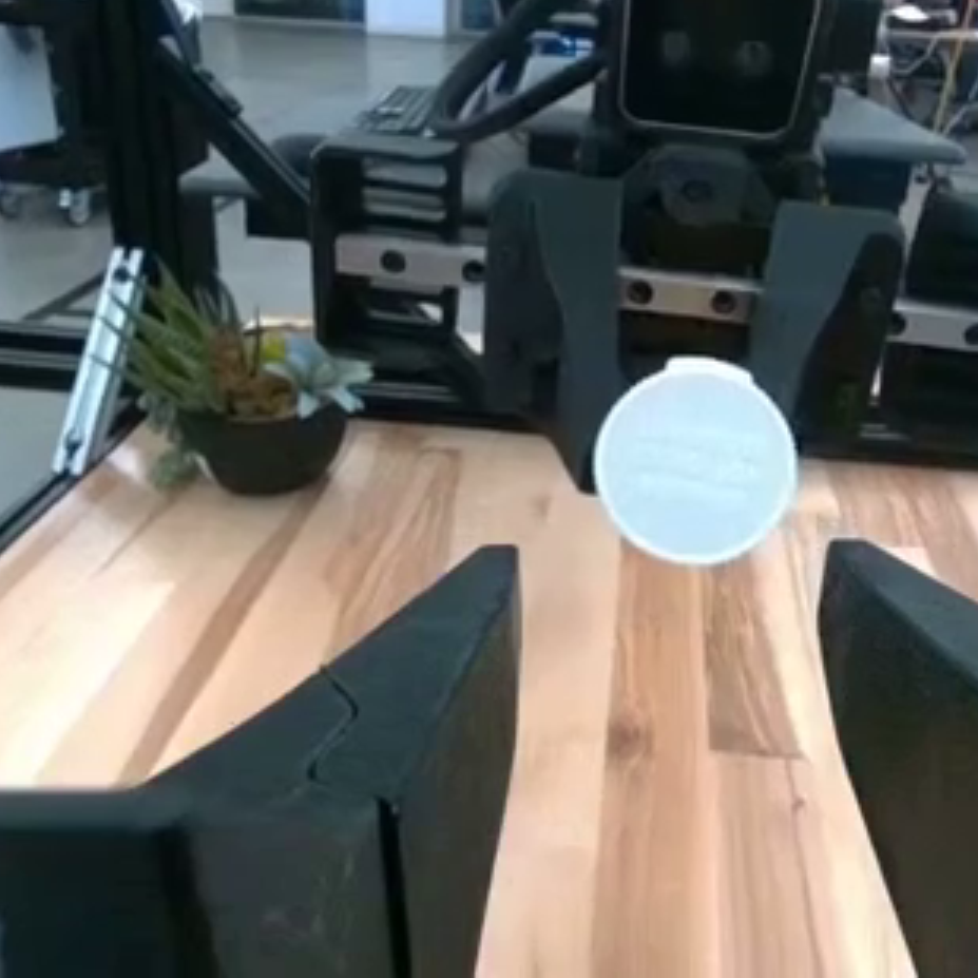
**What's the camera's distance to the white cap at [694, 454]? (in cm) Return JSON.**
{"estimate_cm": 13.2}

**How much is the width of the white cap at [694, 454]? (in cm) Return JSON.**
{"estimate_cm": 2.6}

